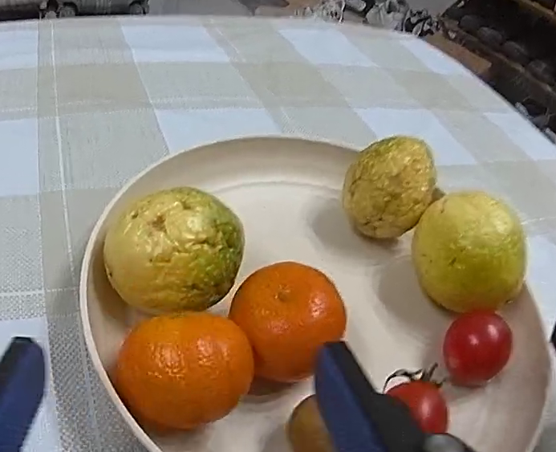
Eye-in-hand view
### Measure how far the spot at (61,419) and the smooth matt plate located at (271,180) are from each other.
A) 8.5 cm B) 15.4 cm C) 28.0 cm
B

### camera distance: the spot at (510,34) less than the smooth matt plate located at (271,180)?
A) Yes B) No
B

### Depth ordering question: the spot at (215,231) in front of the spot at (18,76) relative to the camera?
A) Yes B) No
A

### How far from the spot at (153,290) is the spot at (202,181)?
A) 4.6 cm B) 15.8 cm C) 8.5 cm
C

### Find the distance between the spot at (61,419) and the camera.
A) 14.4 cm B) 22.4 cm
A

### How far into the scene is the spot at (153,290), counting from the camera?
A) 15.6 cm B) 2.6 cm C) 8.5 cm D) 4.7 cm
A

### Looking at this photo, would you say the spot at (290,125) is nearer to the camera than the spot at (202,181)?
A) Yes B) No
B

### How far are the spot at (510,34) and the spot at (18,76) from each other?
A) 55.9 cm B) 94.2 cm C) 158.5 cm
C

